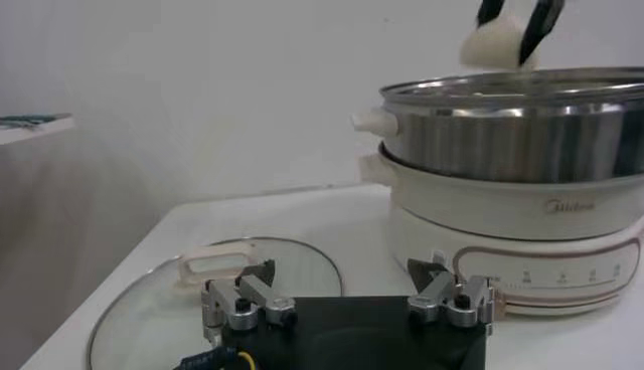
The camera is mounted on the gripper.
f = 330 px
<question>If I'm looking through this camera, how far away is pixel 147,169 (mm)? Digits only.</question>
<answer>707</answer>
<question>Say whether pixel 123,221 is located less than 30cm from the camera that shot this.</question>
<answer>no</answer>
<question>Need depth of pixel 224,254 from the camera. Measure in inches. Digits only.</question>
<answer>15.0</answer>
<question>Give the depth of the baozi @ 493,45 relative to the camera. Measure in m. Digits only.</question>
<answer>0.348</answer>
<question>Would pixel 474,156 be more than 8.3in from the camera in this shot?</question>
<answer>yes</answer>
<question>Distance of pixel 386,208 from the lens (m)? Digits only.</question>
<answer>0.611</answer>
